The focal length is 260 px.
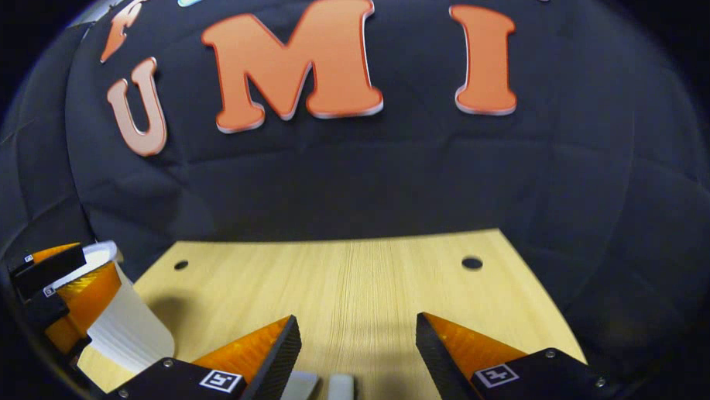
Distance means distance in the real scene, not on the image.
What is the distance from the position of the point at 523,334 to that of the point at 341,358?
28.8cm

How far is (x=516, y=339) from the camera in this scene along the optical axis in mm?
275

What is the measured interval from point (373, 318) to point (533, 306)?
28.8 cm

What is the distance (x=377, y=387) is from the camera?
0.239 metres

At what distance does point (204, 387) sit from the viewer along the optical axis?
0.171 feet

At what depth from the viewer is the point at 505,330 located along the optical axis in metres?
0.297

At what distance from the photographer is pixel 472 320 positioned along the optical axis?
0.330 metres

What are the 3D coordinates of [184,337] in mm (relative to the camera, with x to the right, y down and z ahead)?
(-303, 266, 310)

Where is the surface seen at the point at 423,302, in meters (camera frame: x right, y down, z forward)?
(0.116, 0.190, 0.382)

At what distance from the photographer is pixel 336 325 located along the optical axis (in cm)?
35.1

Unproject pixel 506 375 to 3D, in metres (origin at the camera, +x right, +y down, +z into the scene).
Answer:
(0.056, 0.068, 0.057)

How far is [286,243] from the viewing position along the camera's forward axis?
0.580 m

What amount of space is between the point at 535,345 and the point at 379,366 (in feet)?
0.811

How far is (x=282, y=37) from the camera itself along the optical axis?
30.1 cm

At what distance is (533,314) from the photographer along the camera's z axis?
0.313 m
